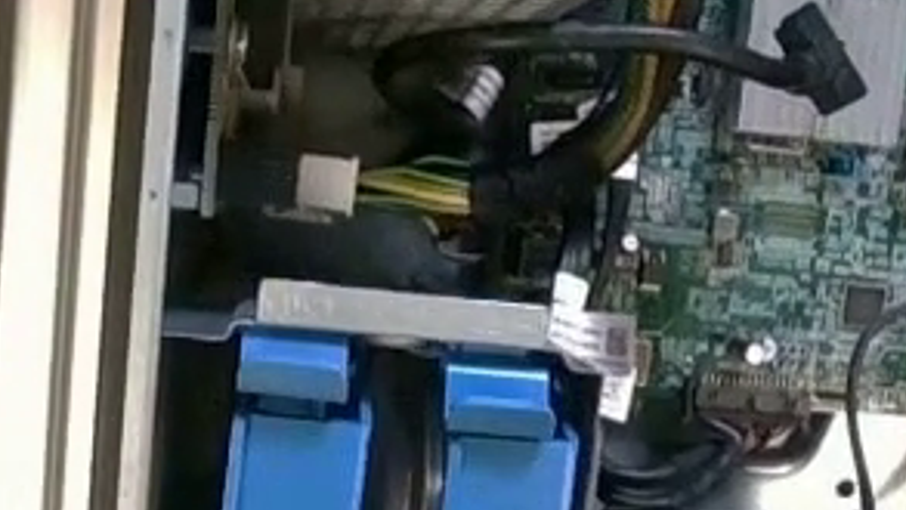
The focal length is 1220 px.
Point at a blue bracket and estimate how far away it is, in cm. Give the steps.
Pixel: (508, 446)
Endpoints: (446, 479), (572, 486)
Apparent size = √((572 − 446)² + (486 − 479)²) = 126 px
Physical size ≈ 2.0 cm
Distance = focal length × physical size ÷ apparent size = 1220 × 2.0 ÷ 126 = 19.4 cm
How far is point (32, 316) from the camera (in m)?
0.333
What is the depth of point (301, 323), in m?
0.183
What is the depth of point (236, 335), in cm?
18.4
